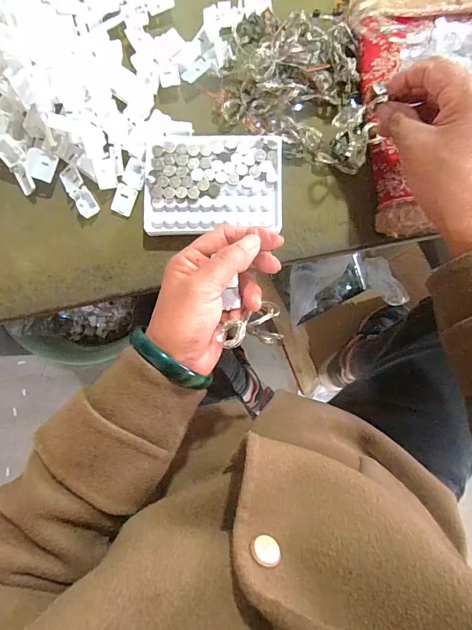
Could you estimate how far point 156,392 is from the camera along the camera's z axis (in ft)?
0.82

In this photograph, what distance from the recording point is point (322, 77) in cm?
34.4

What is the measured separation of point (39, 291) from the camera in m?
0.35

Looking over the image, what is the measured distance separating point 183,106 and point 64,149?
0.13 metres

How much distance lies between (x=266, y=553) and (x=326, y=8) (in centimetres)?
48.4

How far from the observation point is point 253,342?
3.295 feet

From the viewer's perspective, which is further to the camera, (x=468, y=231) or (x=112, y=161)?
(x=112, y=161)

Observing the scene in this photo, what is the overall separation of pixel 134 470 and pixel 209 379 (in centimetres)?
8.3

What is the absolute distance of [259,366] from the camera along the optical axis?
102.0 centimetres

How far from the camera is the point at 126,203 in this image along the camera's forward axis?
13.92 inches

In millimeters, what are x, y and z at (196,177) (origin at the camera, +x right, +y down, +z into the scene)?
(-37, -130, 338)

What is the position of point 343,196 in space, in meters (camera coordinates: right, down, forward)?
(0.106, -0.118, 0.354)

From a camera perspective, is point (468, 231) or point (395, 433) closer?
point (468, 231)

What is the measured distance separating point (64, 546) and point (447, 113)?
39.6 cm

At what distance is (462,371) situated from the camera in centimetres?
28.1

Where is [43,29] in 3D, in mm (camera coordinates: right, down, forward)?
(-181, -268, 336)

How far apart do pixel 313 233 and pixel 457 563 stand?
0.886 ft

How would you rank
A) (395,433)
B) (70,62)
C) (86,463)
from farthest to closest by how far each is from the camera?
(395,433) > (70,62) > (86,463)

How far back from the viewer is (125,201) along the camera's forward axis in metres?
0.35

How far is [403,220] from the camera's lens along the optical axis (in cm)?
33.1

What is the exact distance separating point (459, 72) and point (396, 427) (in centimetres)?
35.8

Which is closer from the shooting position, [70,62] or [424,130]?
[424,130]

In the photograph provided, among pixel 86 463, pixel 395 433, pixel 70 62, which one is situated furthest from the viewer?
pixel 395 433
